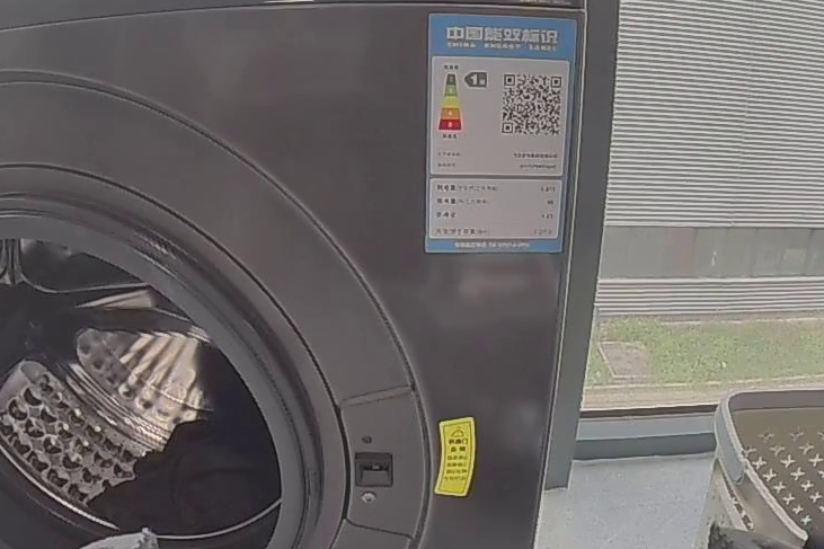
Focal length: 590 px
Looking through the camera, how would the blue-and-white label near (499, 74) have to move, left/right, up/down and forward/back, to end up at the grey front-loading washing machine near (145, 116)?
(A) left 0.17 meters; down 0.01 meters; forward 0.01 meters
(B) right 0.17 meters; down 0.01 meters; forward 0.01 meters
A
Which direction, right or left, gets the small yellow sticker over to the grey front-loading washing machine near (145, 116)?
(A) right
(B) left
B
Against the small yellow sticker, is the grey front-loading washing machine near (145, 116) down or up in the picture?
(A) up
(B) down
A
